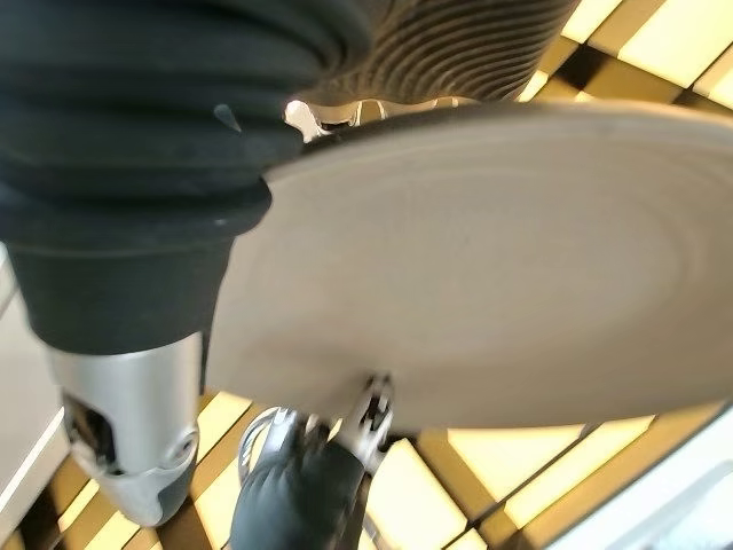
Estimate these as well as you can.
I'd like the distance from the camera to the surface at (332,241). 11.5 cm.
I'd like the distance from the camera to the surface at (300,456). 14.4 cm.
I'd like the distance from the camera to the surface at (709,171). 8.4 cm.
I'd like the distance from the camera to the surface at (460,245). 12.1 cm.
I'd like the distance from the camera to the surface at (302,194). 9.3 cm.
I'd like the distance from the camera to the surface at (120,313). 5.7 cm.
